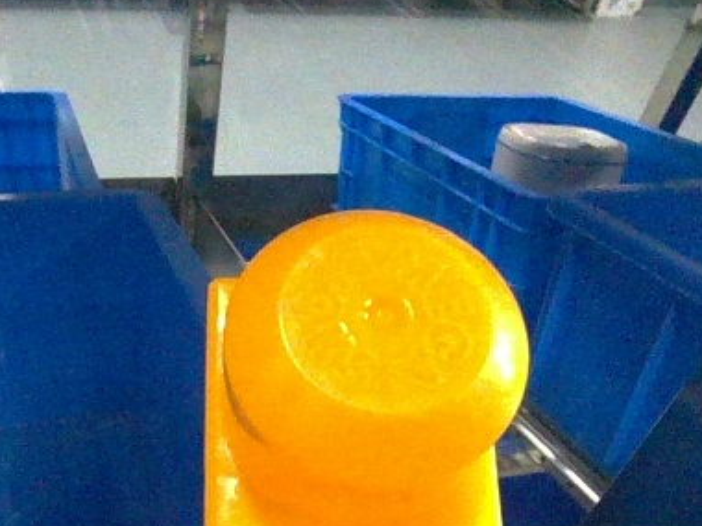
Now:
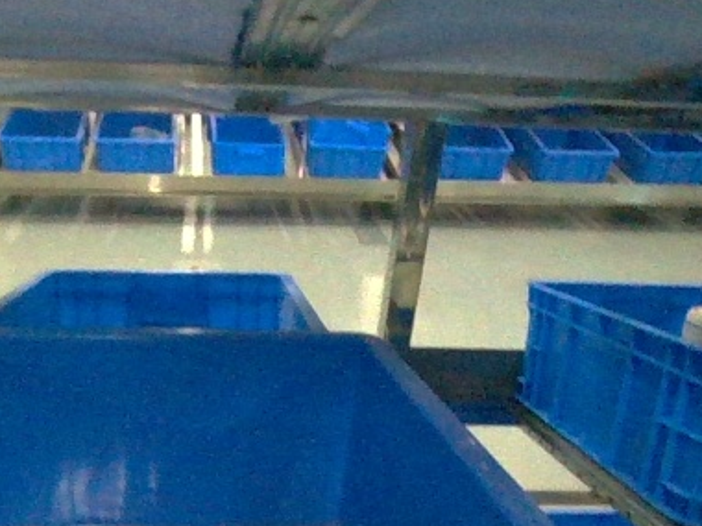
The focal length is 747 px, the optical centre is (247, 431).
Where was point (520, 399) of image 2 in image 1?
hidden
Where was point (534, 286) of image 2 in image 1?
[345, 102]
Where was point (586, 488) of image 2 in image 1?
hidden
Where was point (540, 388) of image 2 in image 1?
hidden
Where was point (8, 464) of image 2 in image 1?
out of view
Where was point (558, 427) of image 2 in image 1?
hidden
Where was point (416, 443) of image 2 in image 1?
[195, 346]
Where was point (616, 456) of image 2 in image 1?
hidden
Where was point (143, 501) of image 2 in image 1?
out of view
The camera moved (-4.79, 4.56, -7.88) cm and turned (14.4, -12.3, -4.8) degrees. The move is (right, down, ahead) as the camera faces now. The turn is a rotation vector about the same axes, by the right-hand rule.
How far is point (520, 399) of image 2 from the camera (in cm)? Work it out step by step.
In image 1: hidden, so can't triangulate
Depth ≈ 105.8 cm
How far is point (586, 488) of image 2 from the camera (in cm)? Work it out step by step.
In image 1: hidden, so can't triangulate
Depth ≈ 88.8 cm
